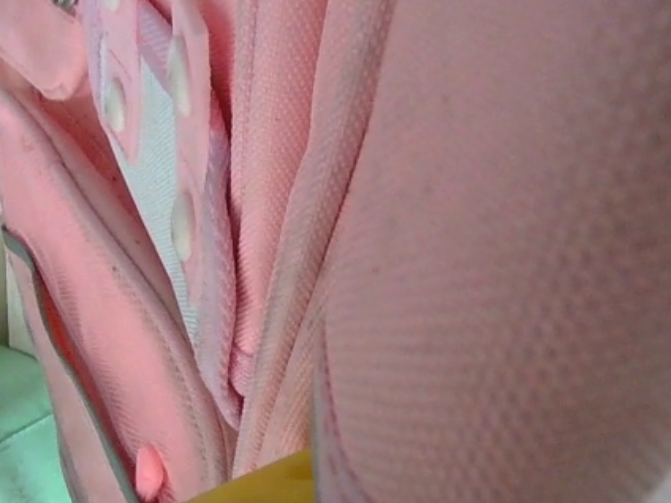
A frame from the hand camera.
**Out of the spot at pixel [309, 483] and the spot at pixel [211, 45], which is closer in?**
the spot at pixel [309, 483]

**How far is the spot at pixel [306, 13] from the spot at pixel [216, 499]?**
2.9 in

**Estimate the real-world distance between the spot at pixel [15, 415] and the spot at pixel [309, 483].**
22.9 in

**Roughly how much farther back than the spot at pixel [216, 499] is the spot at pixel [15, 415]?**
19.5 in

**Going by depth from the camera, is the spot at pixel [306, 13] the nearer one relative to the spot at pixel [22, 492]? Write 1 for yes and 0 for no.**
1

